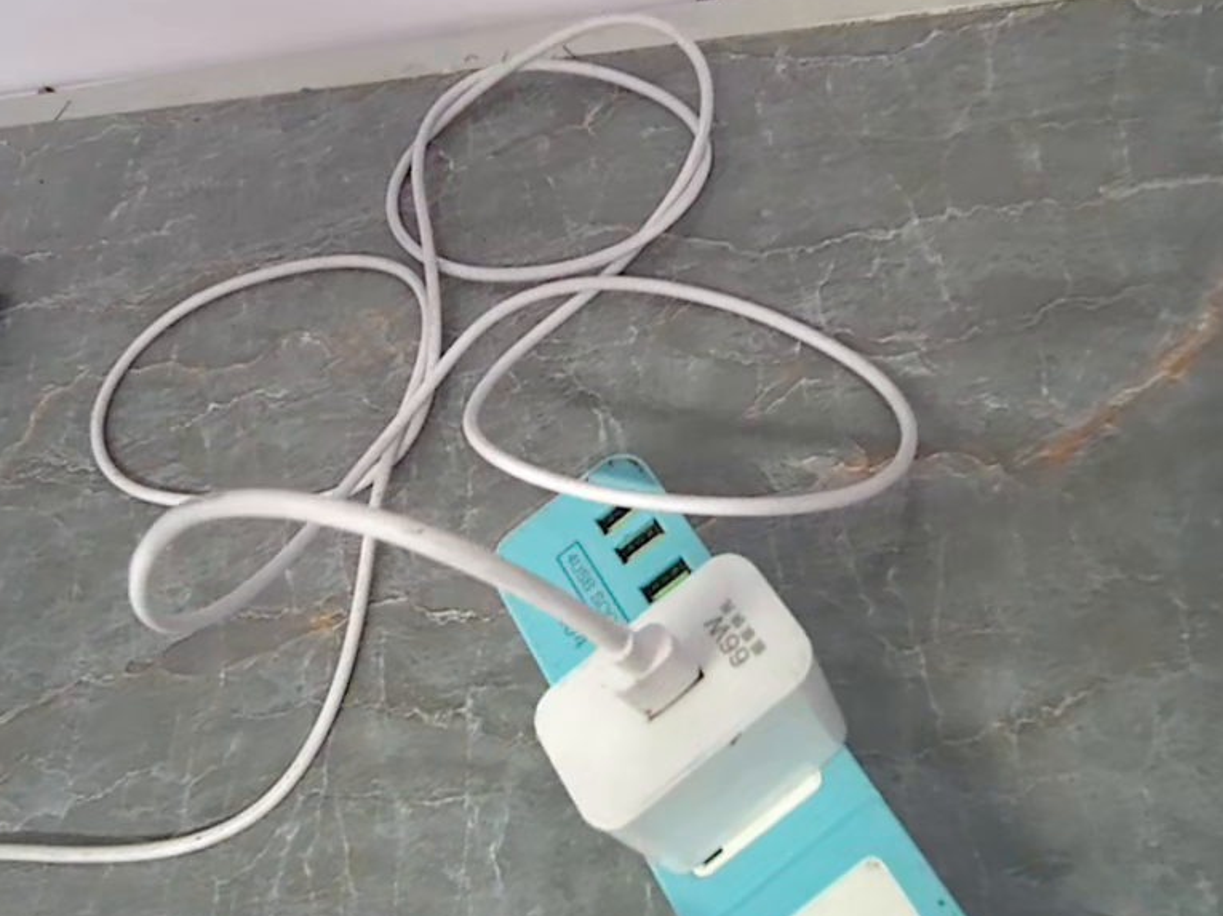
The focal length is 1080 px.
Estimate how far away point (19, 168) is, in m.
0.48
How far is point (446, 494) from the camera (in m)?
0.33
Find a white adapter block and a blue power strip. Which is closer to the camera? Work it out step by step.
White adapter block: at (678, 774), depth ≈ 18.7 cm
Blue power strip: at (742, 900), depth ≈ 22.1 cm
Comparison: 18.7 < 22.1
Answer: white adapter block
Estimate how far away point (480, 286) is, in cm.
36.0
